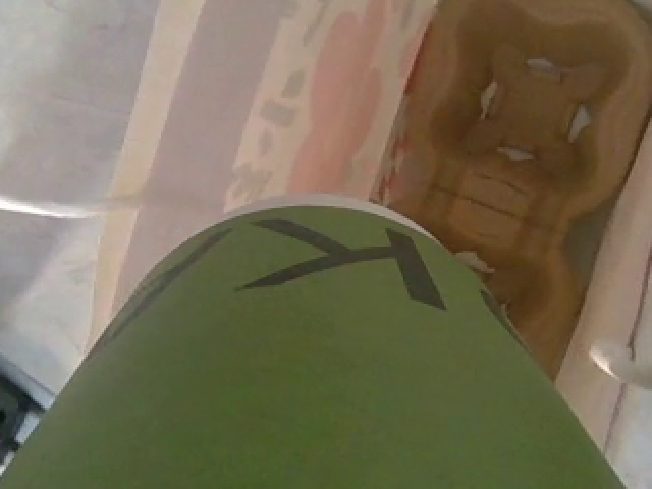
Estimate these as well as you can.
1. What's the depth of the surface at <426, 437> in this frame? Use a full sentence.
The surface at <426, 437> is at a depth of 6.5 centimeters.
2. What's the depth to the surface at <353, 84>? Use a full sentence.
The range from the camera to the surface at <353, 84> is 31.8 centimeters.
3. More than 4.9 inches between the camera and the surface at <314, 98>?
yes
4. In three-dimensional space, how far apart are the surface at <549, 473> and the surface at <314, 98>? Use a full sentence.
The surface at <314, 98> lies at a distance from the surface at <549, 473> of about 22.6 centimeters.
